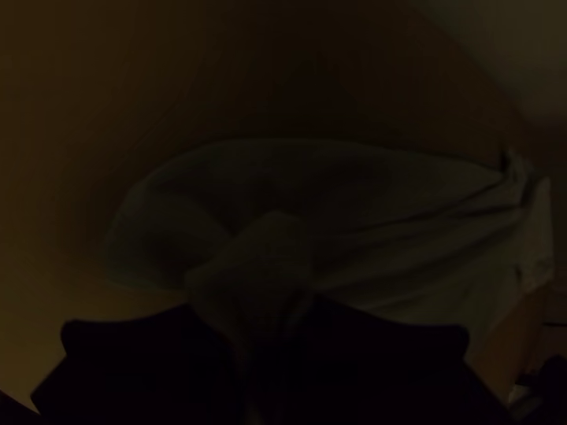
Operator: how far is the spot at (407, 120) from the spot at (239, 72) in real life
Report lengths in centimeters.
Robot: Close to 13.1 cm.
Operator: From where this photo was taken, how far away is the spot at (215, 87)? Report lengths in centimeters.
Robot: It's 12.2 cm away.
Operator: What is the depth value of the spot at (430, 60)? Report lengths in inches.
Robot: Somewhere near 8.8 in.
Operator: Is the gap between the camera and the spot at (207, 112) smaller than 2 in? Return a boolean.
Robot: False
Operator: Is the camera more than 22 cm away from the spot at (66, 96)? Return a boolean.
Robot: False
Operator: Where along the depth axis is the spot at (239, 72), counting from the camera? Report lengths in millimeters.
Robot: Somewhere near 128 mm.
